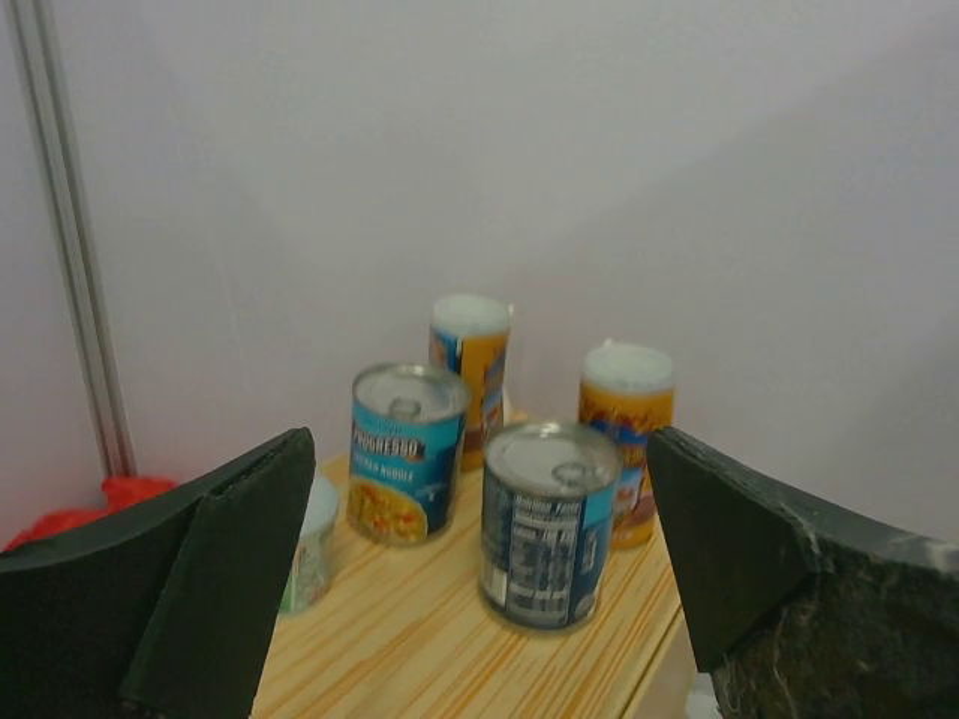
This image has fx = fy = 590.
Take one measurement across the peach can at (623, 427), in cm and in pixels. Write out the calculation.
Actual size ≈ 15.1 cm
Opposite edges: (615, 548), (630, 345)
Apparent size = √((630 − 615)² + (548 − 345)²) = 204 px
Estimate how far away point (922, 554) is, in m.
0.068
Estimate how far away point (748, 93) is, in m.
0.496
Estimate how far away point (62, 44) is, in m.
0.662
